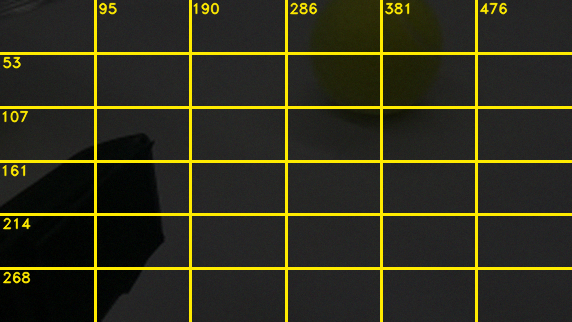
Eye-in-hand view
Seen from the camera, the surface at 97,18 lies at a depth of 36.9 cm.
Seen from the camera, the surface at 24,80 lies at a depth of 29.9 cm.
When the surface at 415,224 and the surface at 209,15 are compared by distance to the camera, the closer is the surface at 415,224.
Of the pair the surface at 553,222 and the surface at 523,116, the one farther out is the surface at 523,116.
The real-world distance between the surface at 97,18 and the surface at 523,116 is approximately 31.1 cm.
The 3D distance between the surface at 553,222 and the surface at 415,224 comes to 5.6 cm.
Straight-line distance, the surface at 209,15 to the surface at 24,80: 13.0 cm.
